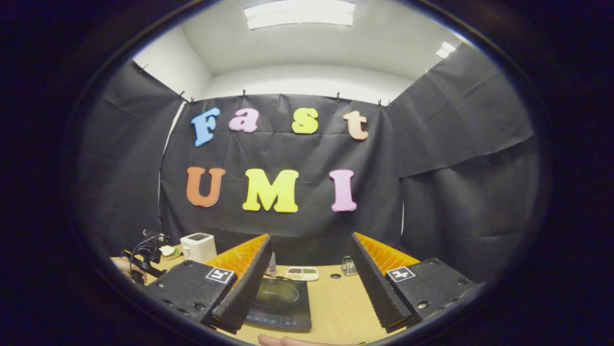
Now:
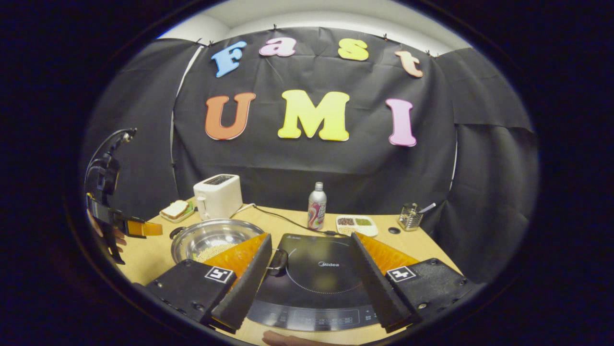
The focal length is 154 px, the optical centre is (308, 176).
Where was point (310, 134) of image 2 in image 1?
[267, 208]
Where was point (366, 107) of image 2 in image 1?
[312, 181]
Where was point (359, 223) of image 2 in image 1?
[305, 272]
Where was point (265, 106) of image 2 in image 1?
[233, 182]
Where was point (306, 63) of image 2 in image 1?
[265, 141]
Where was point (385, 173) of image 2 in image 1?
[331, 233]
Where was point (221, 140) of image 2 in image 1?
[200, 206]
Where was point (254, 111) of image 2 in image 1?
[224, 186]
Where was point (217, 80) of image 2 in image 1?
[195, 149]
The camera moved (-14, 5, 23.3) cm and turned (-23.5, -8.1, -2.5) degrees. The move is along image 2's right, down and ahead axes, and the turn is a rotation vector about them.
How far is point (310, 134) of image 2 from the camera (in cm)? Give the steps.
In image 1: (267, 208)
Lens distortion: too large to triangulate
Depth ≈ 77.0 cm
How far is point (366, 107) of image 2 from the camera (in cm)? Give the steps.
In image 1: (312, 181)
Lens distortion: too large to triangulate
Depth ≈ 72.1 cm
